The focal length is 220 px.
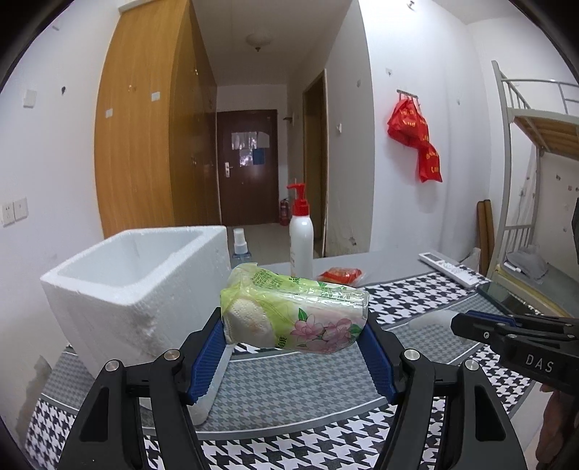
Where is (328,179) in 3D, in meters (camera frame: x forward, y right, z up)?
(2.059, 0.360, 0.700)

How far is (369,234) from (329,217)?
0.731m

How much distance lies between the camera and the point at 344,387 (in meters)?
0.216

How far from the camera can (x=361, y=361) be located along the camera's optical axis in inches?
9.92

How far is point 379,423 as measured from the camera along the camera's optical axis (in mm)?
163

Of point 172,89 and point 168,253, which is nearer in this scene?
point 168,253

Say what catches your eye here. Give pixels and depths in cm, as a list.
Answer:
- tissue pack (292, 311): 10.2 cm
- foam box (137, 274): 26.0 cm

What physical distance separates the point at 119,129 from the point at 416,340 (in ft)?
5.550

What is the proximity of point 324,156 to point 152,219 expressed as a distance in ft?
5.794

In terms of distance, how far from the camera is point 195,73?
1.426 metres

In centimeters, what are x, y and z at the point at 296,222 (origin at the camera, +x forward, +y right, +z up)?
(35.9, 0.8, 4.7)

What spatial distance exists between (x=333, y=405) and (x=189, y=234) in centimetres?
26.1

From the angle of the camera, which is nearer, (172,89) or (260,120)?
(172,89)

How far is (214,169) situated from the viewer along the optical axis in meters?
3.237

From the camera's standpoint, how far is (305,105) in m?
2.363

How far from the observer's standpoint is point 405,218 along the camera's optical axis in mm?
1461

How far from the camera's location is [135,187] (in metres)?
1.104

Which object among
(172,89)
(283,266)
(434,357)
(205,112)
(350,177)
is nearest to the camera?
(434,357)
